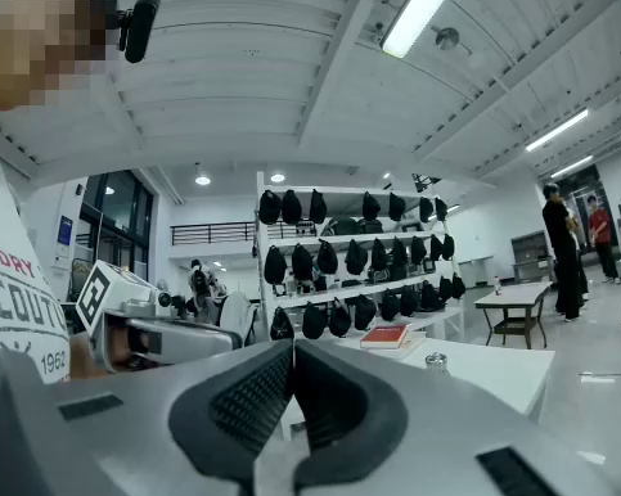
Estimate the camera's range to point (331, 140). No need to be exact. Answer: About 226 cm
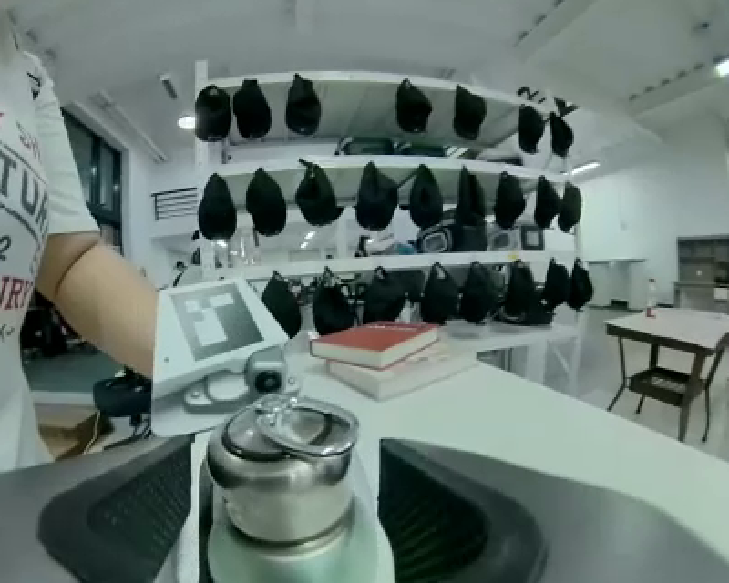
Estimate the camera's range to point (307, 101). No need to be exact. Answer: About 93 cm
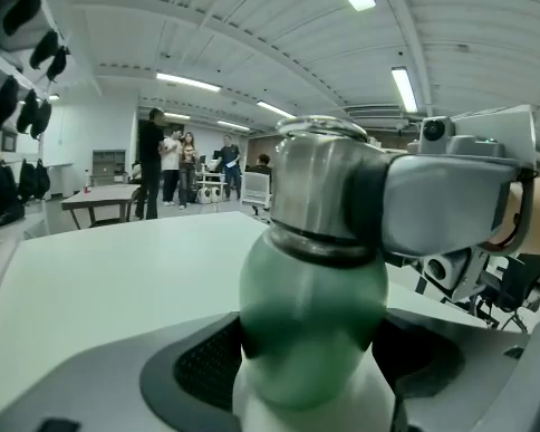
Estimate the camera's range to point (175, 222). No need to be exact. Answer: About 39 cm
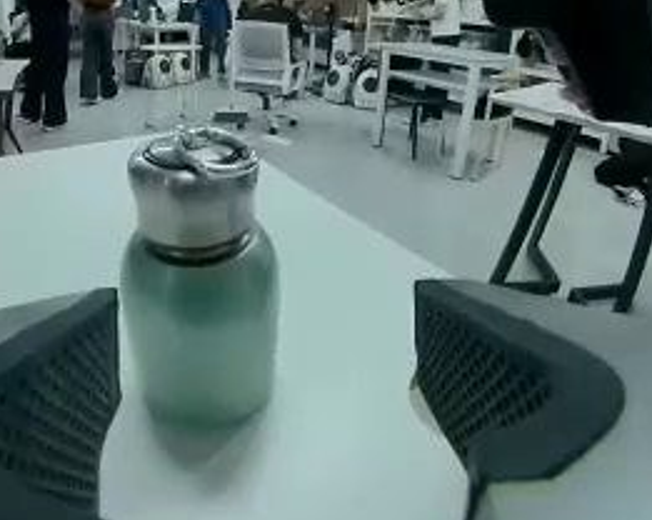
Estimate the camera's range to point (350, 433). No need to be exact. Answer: About 20 cm
